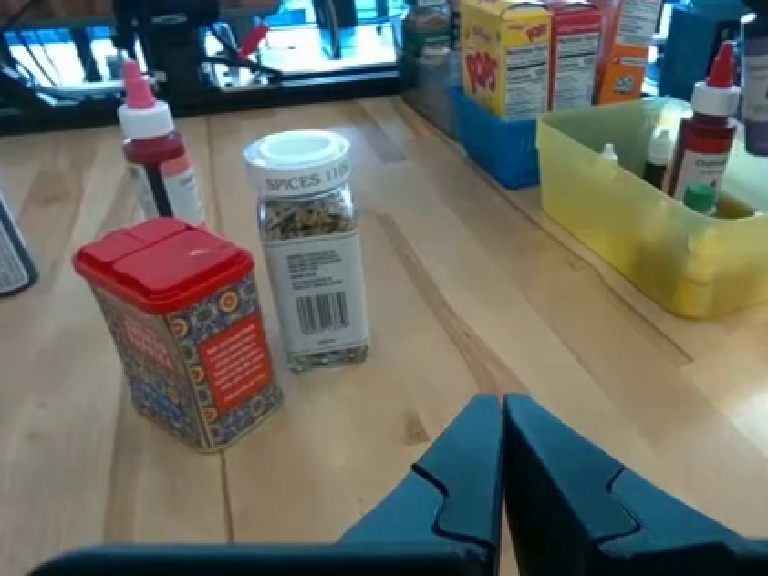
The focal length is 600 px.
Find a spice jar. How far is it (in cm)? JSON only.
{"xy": [296, 161], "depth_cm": 24.1}
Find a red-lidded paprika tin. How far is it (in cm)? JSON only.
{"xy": [165, 272], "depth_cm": 22.1}
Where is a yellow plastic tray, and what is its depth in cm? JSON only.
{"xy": [712, 265], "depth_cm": 31.1}
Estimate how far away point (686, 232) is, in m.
0.306
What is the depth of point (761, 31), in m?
0.314
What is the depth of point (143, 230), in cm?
24.8
